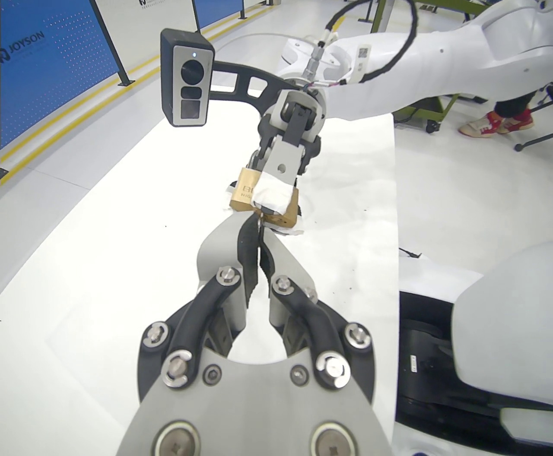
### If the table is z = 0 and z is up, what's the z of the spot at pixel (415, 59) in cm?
It's 21 cm up.

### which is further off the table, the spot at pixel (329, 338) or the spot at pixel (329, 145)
It's the spot at pixel (329, 338).

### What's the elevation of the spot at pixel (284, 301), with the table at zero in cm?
It's 21 cm up.

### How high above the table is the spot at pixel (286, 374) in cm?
Its height is 23 cm.

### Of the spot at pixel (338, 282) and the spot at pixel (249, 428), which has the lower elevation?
It's the spot at pixel (338, 282).

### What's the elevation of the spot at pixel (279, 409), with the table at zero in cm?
It's 23 cm up.

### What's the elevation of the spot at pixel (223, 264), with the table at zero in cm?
Its height is 21 cm.

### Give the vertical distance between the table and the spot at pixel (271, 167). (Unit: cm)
Its height is 21 cm.

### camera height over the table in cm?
The camera is at 30 cm.

